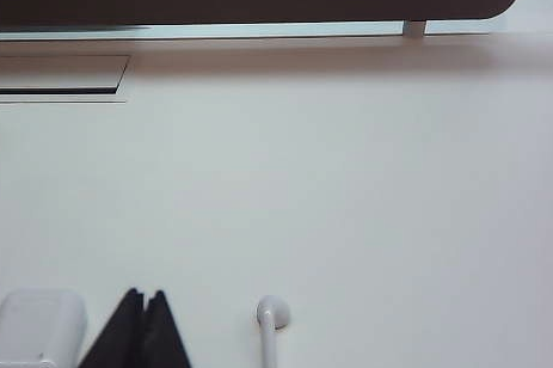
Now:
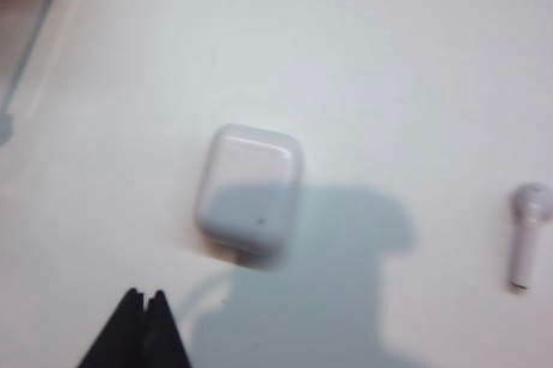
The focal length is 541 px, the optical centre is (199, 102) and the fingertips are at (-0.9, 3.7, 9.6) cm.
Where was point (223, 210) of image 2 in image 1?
[4, 353]
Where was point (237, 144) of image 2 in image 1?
[21, 299]
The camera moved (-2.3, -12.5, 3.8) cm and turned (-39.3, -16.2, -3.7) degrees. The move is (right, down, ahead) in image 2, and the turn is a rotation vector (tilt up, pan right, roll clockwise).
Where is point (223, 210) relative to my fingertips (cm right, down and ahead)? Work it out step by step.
In image 1: (4, 353)
Lens distortion: small
Corrected for the turn = (4, 353) rotated by (39.3, 16.2, 3.7) degrees = (174, -49)
Disparity in y = -49 - 210 = -259 px
Pixels from centre = -49 - 102 = -151 px
Depth = (focal length · move down - pixels from centre · move ahead) / disparity = (541 · (-12.5) - (-151) · 3.8) / (-259) = (-6762.5 - (-573.8)) / (-259) = -6188.7 / (-259) = 23.9 cm
Right of the camera = (x - centre x) · depth / focal length = (223 - 199) · 23.9 / 541 = 1.1 cm
Down from the camera = (y - centre y) · depth / focal length = (210 - 102) · 23.9 / 541 = 4.8 cm
From the fingertips = (right, down, depth) - fingertips = (1.1, 4.8, 23.9) - (-0.9, 3.7, 9.6) = (2.0, 1.1, 14.3) cm
Between the fingers? no
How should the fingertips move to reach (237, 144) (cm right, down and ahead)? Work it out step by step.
In image 1: (21, 299)
Lens distortion: small
Corrected for the turn = (21, 299) rotated by (39.3, 16.2, 3.7) degrees = (186, -97)
Disparity in y = -97 - 144 = -241 px
Pixels from centre = -97 - 102 = -199 px
Depth = (focal length · move down - pixels from centre · move ahead) / disparity = (541 · (-12.5) - (-199) · 3.8) / (-241) = (-6762.5 - (-756.2)) / (-241) = -6006.3 / (-241) = 24.9 cm
Right of the camera = (x - centre x) · depth / focal length = (237 - 199) · 24.9 / 541 = 1.7 cm
Down from the camera = (y - centre y) · depth / focal length = (144 - 102) · 24.9 / 541 = 1.9 cm
From the fingertips = (right, down, depth) - fingertips = (1.7, 1.9, 24.9) - (-0.9, 3.7, 9.6) = (2.6, -1.8, 15.3) cm
Between the fingers? no
